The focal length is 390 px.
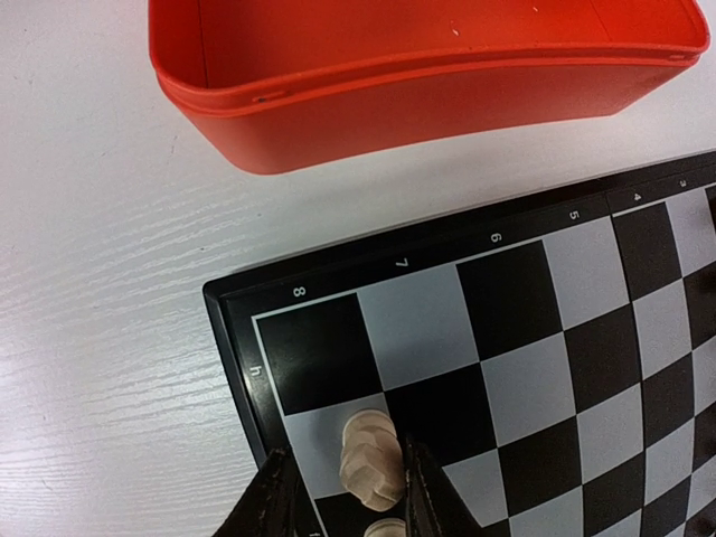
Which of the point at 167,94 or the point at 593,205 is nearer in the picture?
the point at 167,94

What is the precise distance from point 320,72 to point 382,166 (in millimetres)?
61

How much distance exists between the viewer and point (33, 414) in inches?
5.01

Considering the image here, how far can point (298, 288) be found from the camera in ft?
0.376

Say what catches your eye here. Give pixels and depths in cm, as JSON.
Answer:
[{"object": "board", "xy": [526, 280], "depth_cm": 11.5}]

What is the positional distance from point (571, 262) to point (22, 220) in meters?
0.225

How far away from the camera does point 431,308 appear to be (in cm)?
11.4

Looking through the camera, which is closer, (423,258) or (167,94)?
(167,94)

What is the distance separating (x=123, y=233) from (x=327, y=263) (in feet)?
0.271

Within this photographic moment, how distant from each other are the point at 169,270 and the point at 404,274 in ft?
0.274

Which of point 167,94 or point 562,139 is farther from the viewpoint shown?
point 562,139

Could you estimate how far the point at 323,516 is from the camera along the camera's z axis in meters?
0.111

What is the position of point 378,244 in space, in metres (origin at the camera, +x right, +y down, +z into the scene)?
(0.009, -0.007, 0.116)

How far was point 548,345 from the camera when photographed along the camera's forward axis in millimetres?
114

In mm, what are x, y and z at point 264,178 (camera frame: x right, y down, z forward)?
(-30, -32, 132)

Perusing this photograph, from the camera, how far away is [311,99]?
8.1 centimetres

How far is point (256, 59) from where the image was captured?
131 mm

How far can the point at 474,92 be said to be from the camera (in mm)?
95
